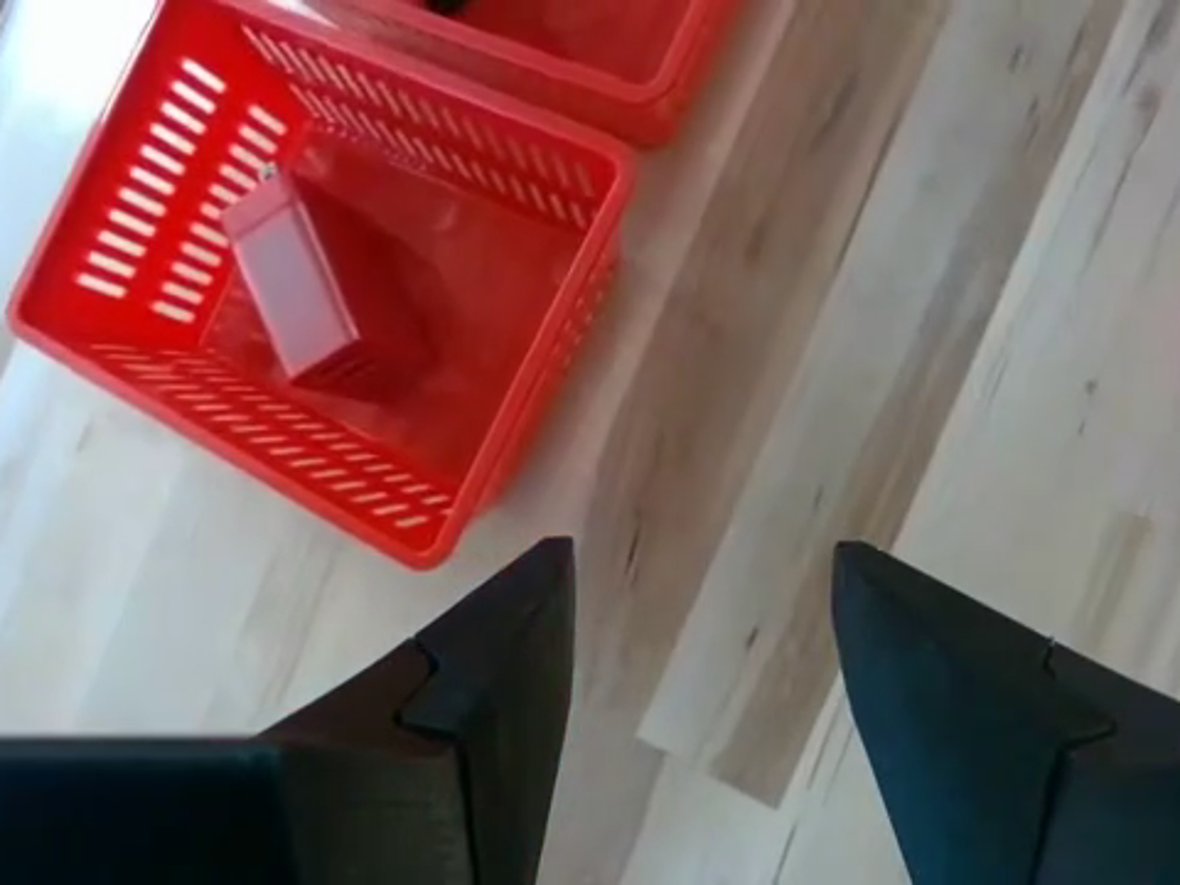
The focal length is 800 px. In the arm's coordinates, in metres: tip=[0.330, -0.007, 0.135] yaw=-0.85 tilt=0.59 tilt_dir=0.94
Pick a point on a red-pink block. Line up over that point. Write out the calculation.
Red-pink block: at (296, 274)
Going straight down, the gripper lands at: (728, 611)
Error right in the picture ≈ -0.112 m
Error up in the picture ≈ 0.089 m
Picture right, in the arm's axes = (cos(yaw), sin(yaw)) = (cos(-0.85), sin(-0.85)) = (0.660, -0.751)
Picture up, in the arm's axes = (-sin(yaw), cos(yaw)) = (0.751, 0.660)
Move = error right × picture right + error up × picture up = -0.112 × (0.660, -0.751) + 0.089 × (0.751, 0.660) = (-0.007, 0.143) m
Target = tip + move = (0.330, -0.007) + (-0.007, 0.143) = (0.323, 0.136) m
Length of the move = √((-0.007)² + 0.143²) = 0.143 m
Lined up to begin with (within 0.02 m)? 0.143 ≥ 0.02, so no
